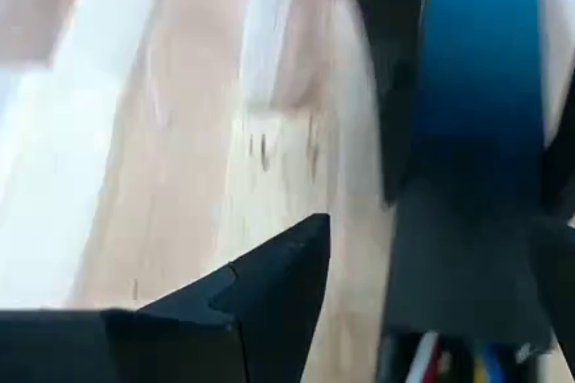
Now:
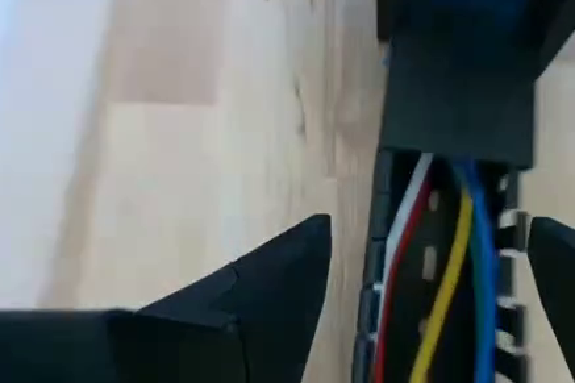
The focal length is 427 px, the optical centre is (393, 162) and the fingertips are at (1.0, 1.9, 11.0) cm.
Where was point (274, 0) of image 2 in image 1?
[274, 170]
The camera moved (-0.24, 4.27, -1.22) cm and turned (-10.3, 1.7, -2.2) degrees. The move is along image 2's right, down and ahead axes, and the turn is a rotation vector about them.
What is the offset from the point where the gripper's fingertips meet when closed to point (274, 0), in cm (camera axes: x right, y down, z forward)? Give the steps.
Match in image 1: (274, 170)
Lens distortion: small
Without the rotation = (274, 170) rotated by (10.3, -1.7, 2.2) degrees = (260, 87)
Disparity in y = 87 - 0 = 87 px
Pixels from centre = 87 - 162 = -75 px
Depth = (focal length * move down - pixels from centre * move ahead) / disparity = (427 * 4.27 - (-75) * (-1.22)) / 87 = (1823.29 - 91.5) / 87 = 1731.79 / 87 = 19.9 cm
Right of the camera = (x - centre x) * depth / focal length = (274 - 393) * 19.9 / 427 = -5.5 cm
Down from the camera = (y - centre y) * depth / focal length = (0 - 162) * 19.9 / 427 = -7.5 cm
From the fingertips = (right, down, depth) - fingertips = (-5.5, -7.5, 19.9) - (1.0, 1.9, 11.0) = (-6.5, -9.4, 8.9) cm
If I closed now, would that point be between the fingertips? no
